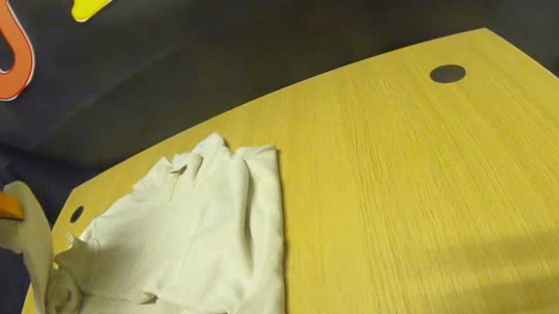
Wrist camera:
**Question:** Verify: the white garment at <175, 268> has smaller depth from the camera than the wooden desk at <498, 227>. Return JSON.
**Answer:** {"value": false}

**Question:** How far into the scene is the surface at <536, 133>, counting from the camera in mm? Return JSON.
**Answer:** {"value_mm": 293}

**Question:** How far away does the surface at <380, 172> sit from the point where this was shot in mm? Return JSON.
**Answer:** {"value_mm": 370}

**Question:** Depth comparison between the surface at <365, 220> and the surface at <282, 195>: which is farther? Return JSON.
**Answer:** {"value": "surface at <282, 195>"}

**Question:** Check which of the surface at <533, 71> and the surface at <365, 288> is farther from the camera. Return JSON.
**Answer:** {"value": "surface at <533, 71>"}

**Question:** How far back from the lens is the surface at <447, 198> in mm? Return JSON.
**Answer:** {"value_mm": 296}

